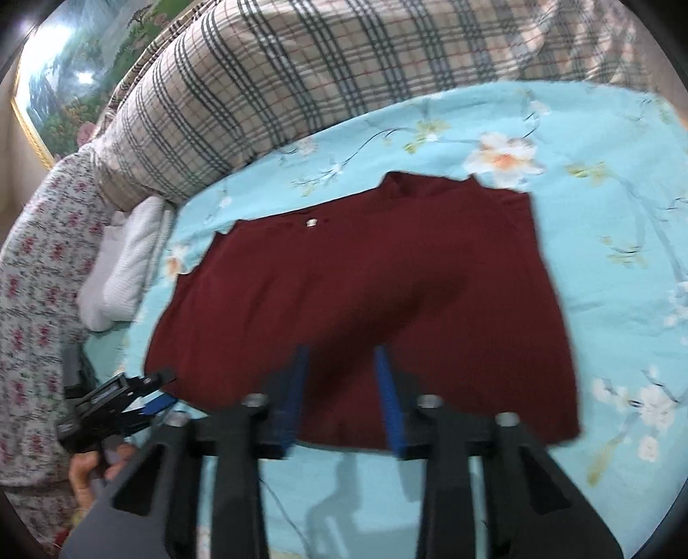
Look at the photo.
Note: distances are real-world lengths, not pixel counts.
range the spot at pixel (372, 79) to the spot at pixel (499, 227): 12.3 inches
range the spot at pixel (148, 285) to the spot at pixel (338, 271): 19.3 inches
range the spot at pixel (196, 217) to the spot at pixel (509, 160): 21.9 inches
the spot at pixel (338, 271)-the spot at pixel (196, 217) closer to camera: the spot at pixel (338, 271)
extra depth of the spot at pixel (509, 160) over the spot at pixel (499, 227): 1.2 inches
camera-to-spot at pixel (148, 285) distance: 18.6 inches
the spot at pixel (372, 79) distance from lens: 12.8 inches
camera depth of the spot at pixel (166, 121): 14.5 inches
